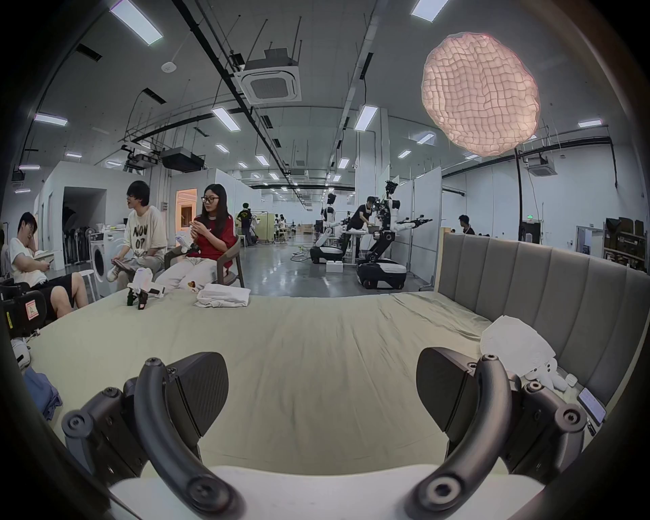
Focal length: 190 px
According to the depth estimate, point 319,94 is 423cm from the camera.
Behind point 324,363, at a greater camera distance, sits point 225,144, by 537cm.
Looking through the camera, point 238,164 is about 666cm away.
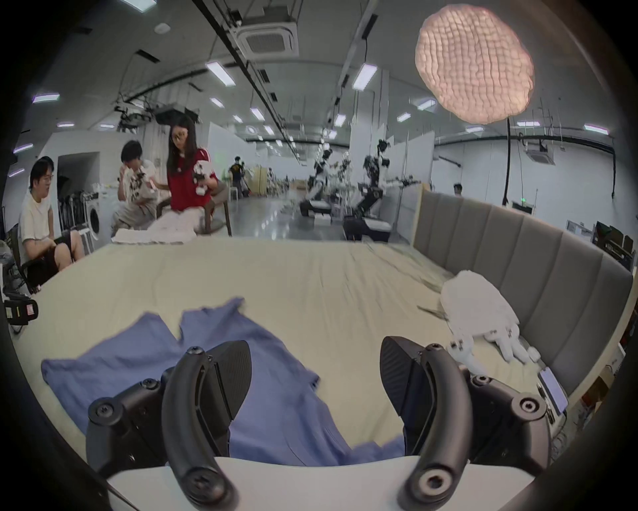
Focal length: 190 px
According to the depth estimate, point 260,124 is 608cm from the camera.
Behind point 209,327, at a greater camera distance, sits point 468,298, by 8cm.
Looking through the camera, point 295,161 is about 671cm away.
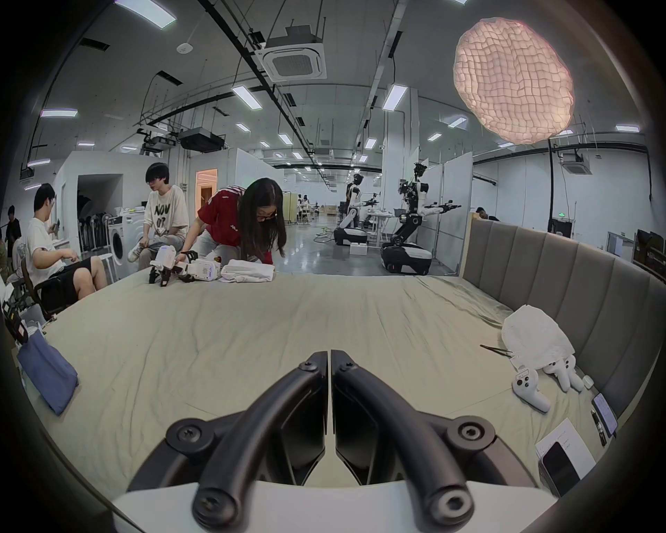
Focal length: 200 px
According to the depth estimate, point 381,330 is 53cm from the camera.
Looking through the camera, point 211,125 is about 485cm away.
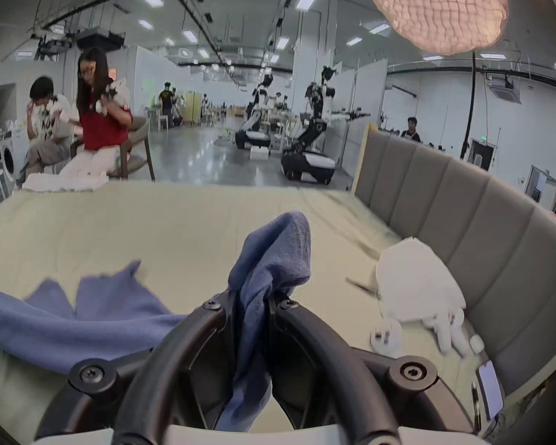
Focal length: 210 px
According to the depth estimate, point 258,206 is 77cm from the camera.
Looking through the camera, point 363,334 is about 36cm away.
